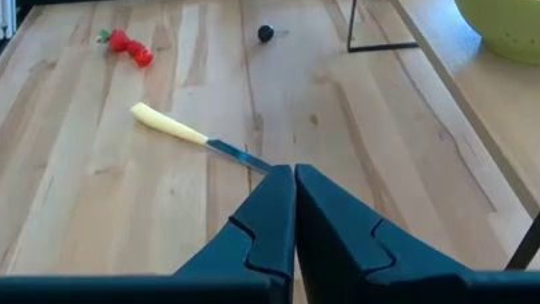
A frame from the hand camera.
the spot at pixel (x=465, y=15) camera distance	336 mm
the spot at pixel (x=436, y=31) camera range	379 mm
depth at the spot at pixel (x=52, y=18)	708 mm
